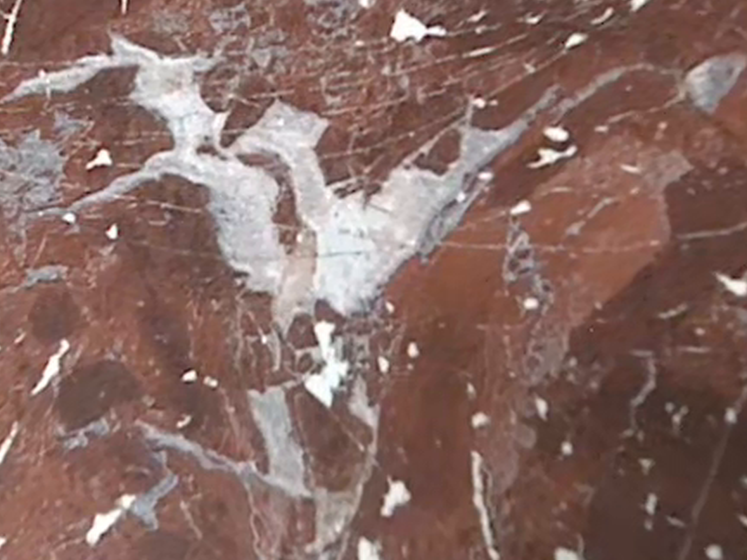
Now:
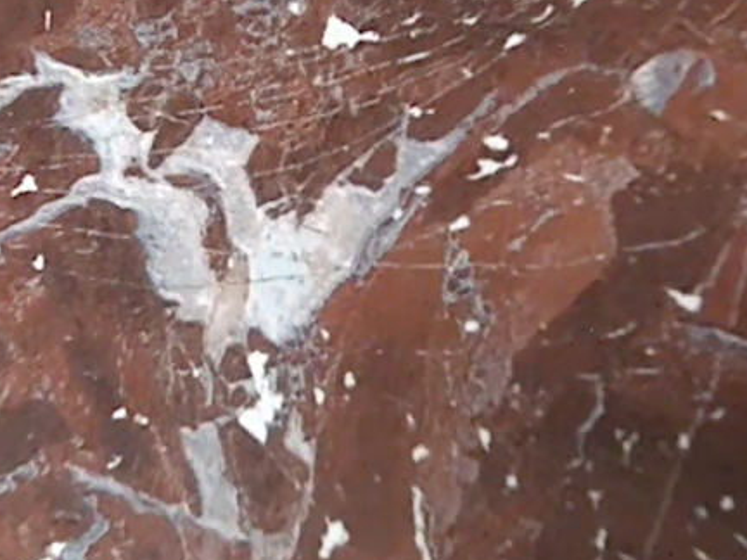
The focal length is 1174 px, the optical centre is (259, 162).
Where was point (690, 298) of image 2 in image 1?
[739, 283]
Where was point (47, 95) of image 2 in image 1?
[122, 75]
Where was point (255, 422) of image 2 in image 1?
[320, 387]
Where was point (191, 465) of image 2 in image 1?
[258, 426]
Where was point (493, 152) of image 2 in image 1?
[553, 143]
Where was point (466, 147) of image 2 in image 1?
[527, 137]
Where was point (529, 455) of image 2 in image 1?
[584, 424]
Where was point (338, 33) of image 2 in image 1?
[405, 27]
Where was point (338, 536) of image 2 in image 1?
[399, 495]
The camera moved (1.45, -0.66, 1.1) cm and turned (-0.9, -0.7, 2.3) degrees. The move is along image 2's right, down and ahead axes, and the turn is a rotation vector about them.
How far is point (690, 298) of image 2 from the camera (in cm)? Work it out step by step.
Match in image 1: (739, 283)
Lens distortion: small, but non-square pixels can throw off triangulation
Depth ≈ 16.7 cm
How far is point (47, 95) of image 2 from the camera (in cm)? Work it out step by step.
Match in image 1: (122, 75)
Lens distortion: small
Without the rotation = (122, 75) rotated by (0.9, 0.7, -2.3) degrees = (133, 62)
Shift in x = 133 − 47 = 86 px
Pixels from centre = 133 − 259 = -126 px
Depth = (focal length × move right − pixels from centre × move ahead) / shift = (1174 × 1.45 − (-126) × 1.1) / 86 = (1702.3 − (-138.6)) / 86 = 1840.9 / 86 = 21.4 cm
